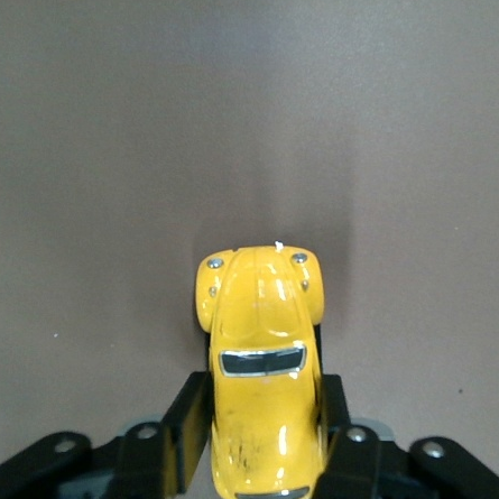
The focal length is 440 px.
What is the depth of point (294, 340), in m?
0.14
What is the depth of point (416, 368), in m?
0.18
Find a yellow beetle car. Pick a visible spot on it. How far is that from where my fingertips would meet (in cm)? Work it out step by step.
Where the fingertips would meet: pixel (266, 398), depth ≈ 16.4 cm
Yellow beetle car: pixel (259, 294), depth ≈ 14.0 cm
Ahead = object depth − fingertip depth = 14.0 − 16.4 = -2.4 cm
Right of the fingertips ≈ -0.1 cm
Down from the fingertips ≈ -4.2 cm
Distance = √(ahead² + right² + down²) = √((-2.4)² + (-0.1)² + (-4.2)²) = 4.8 cm
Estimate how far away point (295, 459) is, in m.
0.14
